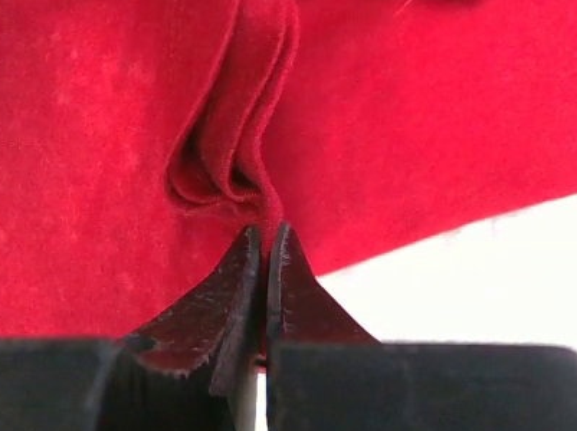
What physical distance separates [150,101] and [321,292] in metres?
0.102

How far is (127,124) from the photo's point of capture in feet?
0.582

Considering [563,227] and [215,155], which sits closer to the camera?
[215,155]

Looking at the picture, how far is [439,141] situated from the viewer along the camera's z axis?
0.651 ft

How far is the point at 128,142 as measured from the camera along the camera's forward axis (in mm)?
179

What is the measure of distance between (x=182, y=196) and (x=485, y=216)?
11.4 cm

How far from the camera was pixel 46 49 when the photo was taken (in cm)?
16.9

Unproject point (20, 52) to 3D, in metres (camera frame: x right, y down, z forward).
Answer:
(-0.082, -0.050, 0.168)

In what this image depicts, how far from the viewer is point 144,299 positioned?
0.194m

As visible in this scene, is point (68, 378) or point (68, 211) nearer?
point (68, 378)

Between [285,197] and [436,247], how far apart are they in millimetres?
68

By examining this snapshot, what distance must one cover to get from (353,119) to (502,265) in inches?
3.58

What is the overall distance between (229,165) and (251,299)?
85 millimetres

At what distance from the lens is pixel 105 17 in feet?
0.549

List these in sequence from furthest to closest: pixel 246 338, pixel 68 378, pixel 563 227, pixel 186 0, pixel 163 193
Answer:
pixel 563 227 > pixel 163 193 > pixel 186 0 > pixel 246 338 > pixel 68 378

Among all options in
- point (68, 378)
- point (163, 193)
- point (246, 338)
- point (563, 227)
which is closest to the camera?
point (68, 378)

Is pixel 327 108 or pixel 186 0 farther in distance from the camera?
pixel 327 108

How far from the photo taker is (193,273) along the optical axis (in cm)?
19.1

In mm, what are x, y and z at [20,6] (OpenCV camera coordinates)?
(-80, -62, 163)

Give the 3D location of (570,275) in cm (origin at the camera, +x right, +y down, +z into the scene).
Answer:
(11.7, 2.4, 23.5)

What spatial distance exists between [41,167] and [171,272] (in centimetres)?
5.4

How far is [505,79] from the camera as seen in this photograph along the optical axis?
0.196 metres

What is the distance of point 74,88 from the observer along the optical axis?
17.4 cm
